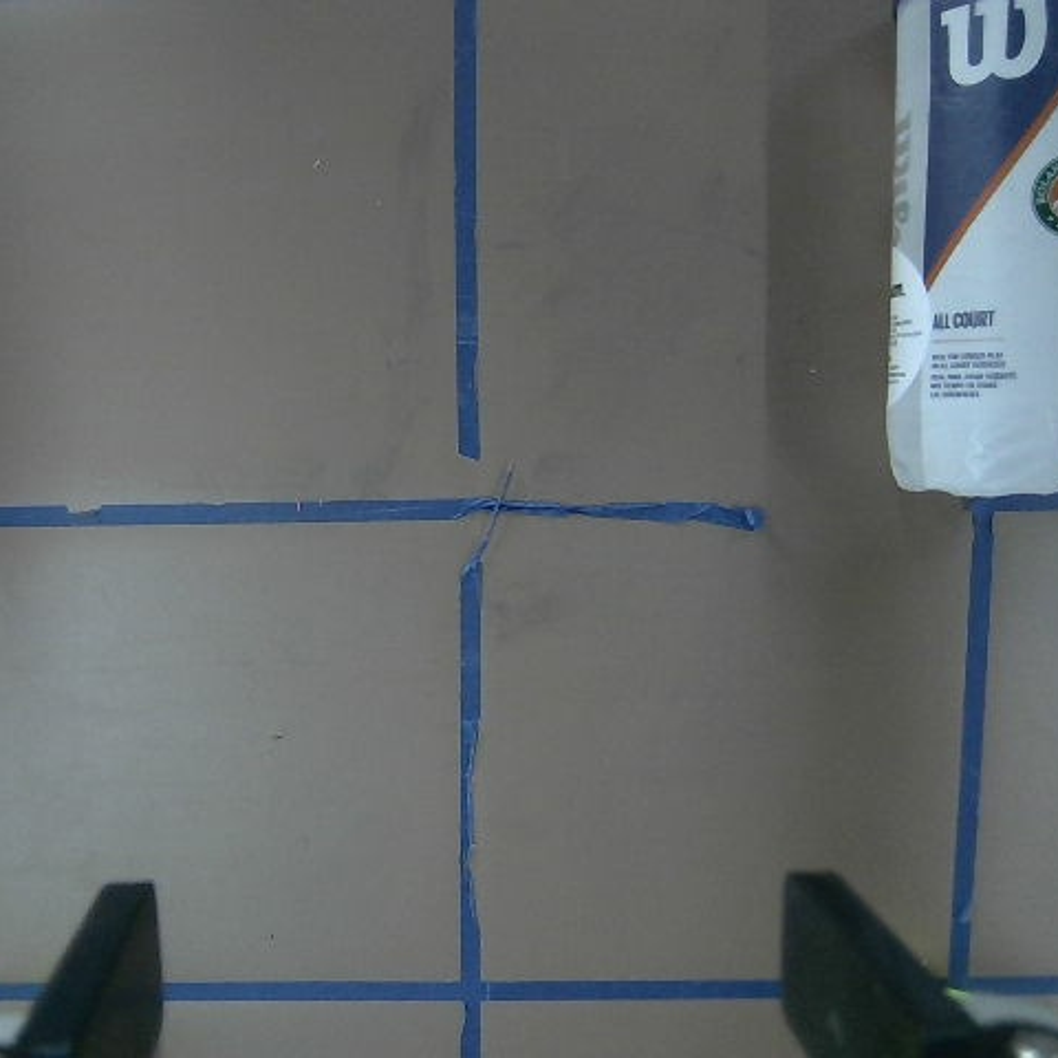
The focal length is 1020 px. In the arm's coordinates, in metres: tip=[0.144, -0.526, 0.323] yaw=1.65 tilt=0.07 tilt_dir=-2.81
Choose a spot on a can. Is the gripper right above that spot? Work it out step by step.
Can: at (988, 296)
Where the gripper would land: (431, 624)
Offset right in the picture: about 0.223 m
Offset up in the picture: about 0.136 m
Picture right, in the arm's axes = (cos(yaw), sin(yaw)) = (cos(1.65), sin(1.65)) = (-0.079, 0.997)
Picture up, in the arm's axes = (-sin(yaw), cos(yaw)) = (-0.997, -0.079)
Move = offset right * picture right + offset up * picture up = 0.223 * (-0.079, 0.997) + 0.136 * (-0.997, -0.079) = (-0.153, 0.212) m
Goal = tip + move = (0.144, -0.526) + (-0.153, 0.212) = (-0.009, -0.314) m
Distance to move = sqrt((-0.153)^2 + 0.212^2) = 0.261 m
Lined up (within 0.02 m)? 0.261 >= 0.02, so no
